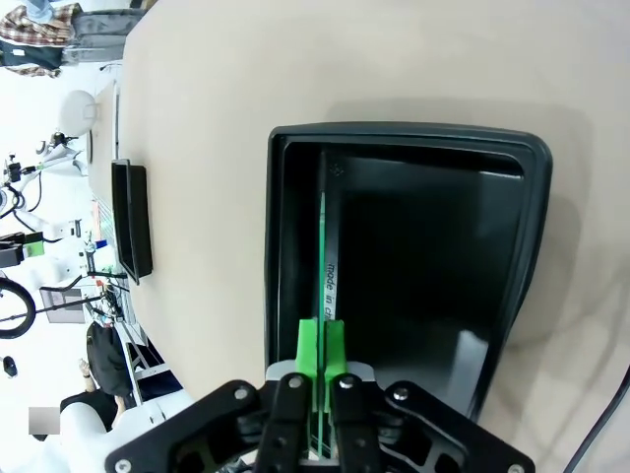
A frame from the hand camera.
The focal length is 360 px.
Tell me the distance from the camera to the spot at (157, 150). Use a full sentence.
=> The spot at (157, 150) has a depth from the camera of 41.7 centimetres.
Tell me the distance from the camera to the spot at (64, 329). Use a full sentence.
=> The spot at (64, 329) has a depth from the camera of 234.1 centimetres.
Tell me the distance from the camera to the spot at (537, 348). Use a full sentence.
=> The spot at (537, 348) has a depth from the camera of 12.1 centimetres.
